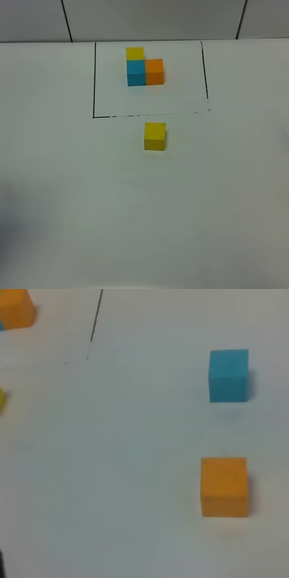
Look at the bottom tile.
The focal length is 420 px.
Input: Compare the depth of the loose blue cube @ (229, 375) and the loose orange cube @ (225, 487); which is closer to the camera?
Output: the loose orange cube
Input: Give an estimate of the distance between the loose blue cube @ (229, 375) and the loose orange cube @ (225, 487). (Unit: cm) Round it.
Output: 13 cm
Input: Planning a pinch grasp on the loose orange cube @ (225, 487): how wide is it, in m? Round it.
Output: 0.04 m
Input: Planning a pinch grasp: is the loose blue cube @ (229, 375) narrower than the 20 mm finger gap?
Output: no
